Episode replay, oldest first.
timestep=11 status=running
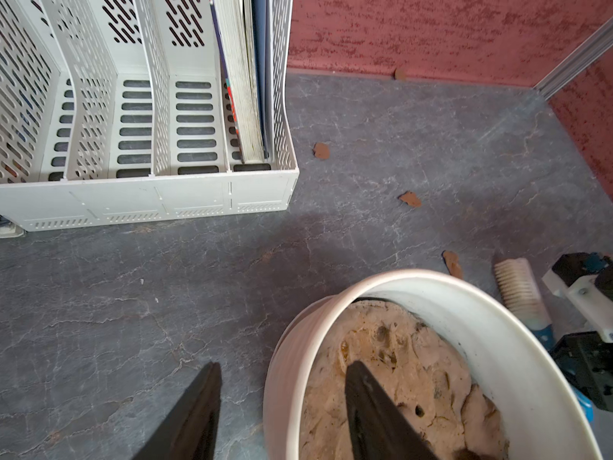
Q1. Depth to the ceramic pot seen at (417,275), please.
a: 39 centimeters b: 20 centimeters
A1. b

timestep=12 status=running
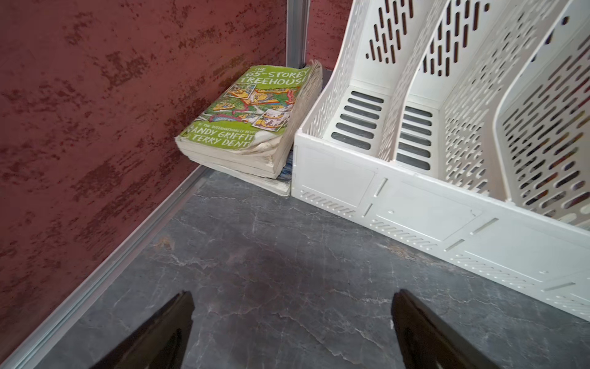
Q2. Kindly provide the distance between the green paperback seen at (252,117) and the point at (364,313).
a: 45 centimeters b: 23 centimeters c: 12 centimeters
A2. b

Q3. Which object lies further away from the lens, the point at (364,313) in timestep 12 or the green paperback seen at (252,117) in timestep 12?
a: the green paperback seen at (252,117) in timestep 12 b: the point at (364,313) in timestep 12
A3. a

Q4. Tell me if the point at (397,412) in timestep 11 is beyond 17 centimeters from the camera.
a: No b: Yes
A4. a

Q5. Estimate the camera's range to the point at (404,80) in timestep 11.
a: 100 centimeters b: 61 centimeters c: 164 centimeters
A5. b

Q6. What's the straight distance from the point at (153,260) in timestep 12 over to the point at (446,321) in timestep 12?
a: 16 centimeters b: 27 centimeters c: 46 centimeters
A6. b

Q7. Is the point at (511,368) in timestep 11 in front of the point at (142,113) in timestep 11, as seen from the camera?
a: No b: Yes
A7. b

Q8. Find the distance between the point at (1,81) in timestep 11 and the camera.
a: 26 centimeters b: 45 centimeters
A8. a

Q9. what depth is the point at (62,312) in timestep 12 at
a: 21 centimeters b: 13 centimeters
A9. a

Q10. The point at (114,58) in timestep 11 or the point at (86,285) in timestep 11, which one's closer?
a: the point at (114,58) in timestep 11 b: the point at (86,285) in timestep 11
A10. b

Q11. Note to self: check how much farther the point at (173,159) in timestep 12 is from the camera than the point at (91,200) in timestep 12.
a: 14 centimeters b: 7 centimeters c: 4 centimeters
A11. b

